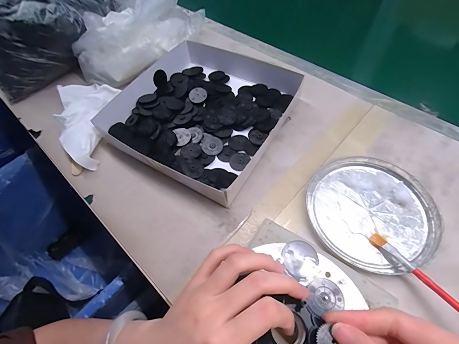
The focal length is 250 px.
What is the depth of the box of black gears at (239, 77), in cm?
34.5
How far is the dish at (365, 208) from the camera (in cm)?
26.6
